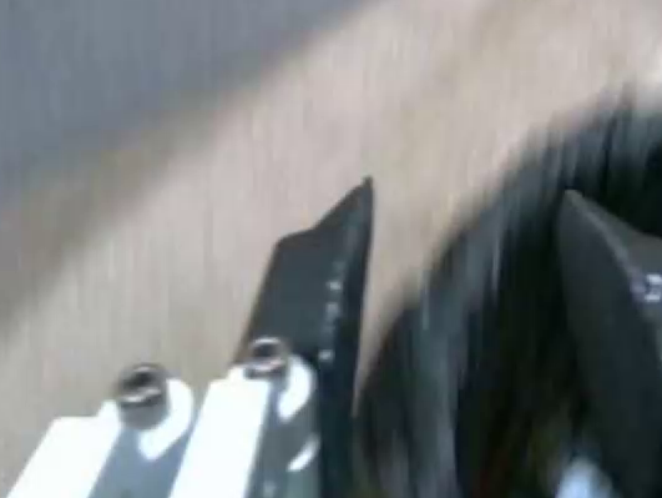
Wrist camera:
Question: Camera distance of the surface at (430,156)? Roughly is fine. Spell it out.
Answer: five hundred seventy-two millimetres

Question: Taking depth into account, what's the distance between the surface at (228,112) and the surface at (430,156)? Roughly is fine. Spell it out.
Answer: one hundred eighty-nine millimetres

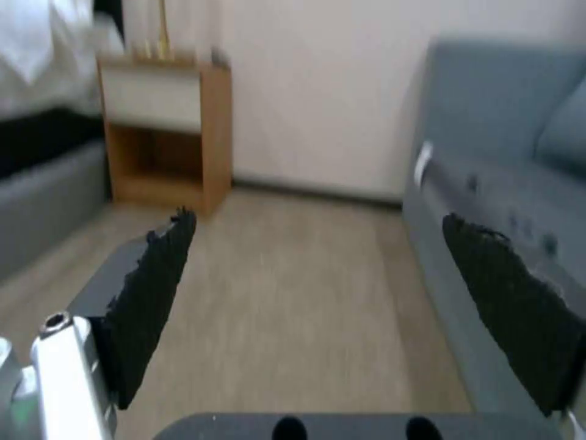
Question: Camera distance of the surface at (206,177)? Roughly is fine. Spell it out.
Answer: one thousand one hundred forty-one millimetres

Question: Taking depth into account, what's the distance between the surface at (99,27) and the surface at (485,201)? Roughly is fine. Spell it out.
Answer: one thousand three hundred ninety-eight millimetres

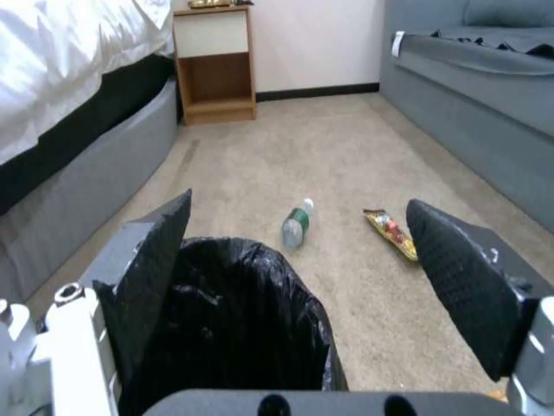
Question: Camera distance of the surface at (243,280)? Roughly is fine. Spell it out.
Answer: two hundred eighty-four millimetres

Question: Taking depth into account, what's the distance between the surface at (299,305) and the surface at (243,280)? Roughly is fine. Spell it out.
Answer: sixty-four millimetres

